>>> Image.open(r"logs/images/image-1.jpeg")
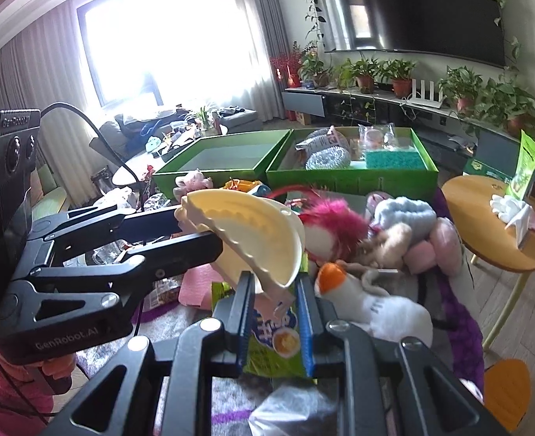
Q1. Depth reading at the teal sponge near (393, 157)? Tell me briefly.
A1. Maybe 34.0 cm.

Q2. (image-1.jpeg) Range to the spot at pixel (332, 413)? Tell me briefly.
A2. It's roughly 12.6 cm from the lens.

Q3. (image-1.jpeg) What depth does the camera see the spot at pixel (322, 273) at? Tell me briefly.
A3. It's roughly 20.3 cm from the lens.

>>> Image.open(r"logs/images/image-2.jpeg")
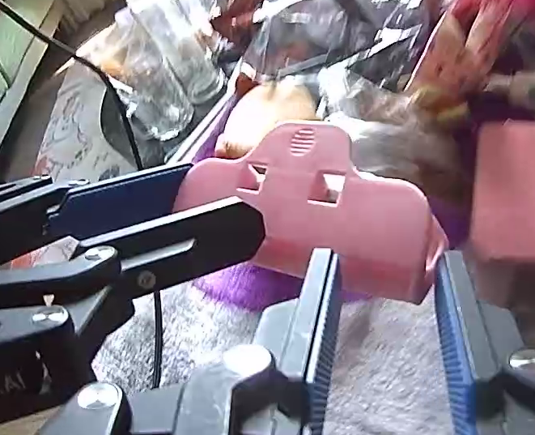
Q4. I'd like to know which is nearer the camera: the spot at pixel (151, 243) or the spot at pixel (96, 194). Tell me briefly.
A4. Pretty sure it's the spot at pixel (151, 243).

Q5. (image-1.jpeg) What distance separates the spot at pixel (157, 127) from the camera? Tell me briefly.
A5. Maybe 159.6 cm.

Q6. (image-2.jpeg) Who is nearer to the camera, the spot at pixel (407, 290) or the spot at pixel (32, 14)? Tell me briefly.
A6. The spot at pixel (407, 290) is closest.

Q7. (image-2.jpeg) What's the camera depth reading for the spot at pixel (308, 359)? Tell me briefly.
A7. 8.3 cm, roughly.

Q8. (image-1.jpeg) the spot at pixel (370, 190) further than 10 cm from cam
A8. yes

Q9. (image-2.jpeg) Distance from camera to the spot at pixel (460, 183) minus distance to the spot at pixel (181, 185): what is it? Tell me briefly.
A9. About 3.9 cm.

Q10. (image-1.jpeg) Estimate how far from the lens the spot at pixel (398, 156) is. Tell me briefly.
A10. The spot at pixel (398, 156) sits about 33.8 cm away.

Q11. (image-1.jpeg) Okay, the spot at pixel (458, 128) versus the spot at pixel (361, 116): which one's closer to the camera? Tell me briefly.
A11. The closer one is the spot at pixel (458, 128).

